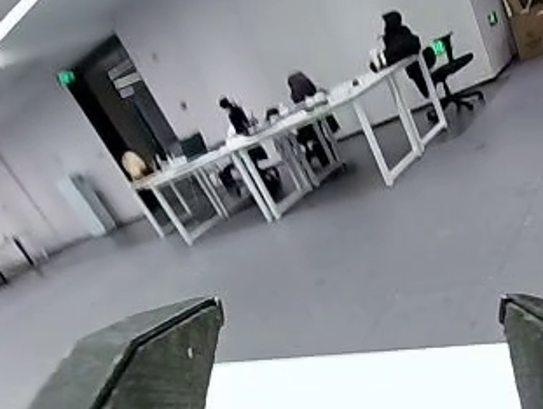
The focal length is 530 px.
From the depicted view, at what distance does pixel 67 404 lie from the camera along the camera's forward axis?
0.212 ft

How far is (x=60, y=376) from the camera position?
0.07 meters

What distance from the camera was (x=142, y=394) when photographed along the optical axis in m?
0.07

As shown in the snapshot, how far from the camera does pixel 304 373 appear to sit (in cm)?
61.5

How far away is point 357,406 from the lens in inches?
19.83

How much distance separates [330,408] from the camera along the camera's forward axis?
52.5 centimetres

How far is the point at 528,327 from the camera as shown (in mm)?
81

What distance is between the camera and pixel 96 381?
6.8 cm
